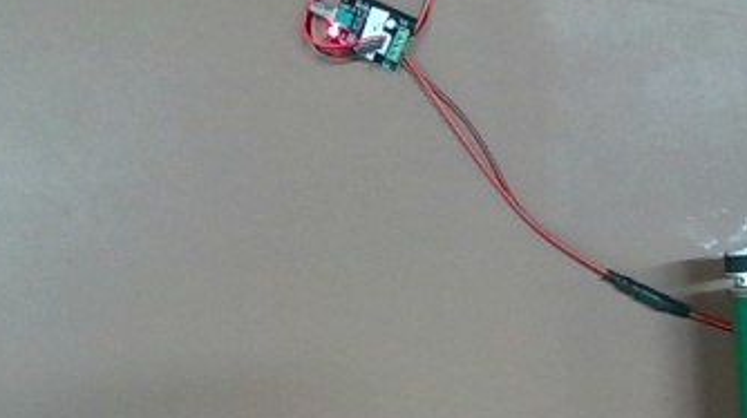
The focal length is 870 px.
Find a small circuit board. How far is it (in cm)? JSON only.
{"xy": [363, 21], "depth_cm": 54.0}
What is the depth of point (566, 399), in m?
0.580
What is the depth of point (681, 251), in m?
0.562
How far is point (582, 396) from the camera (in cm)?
58.0
